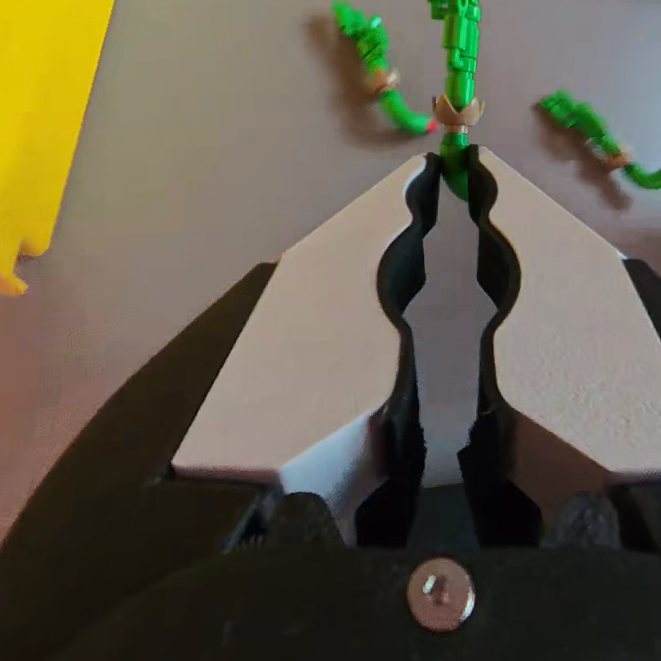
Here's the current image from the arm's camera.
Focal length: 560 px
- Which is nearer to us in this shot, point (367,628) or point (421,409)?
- Point (367,628) is nearer the lens.
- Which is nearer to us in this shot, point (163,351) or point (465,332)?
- Point (163,351) is nearer the lens.
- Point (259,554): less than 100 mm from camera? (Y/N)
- Y
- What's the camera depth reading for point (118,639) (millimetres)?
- Approximately 60 mm.
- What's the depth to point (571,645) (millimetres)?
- I'd say 51 mm.
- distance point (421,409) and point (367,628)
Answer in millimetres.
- roughly 156 mm
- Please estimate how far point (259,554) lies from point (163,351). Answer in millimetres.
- ~37 mm
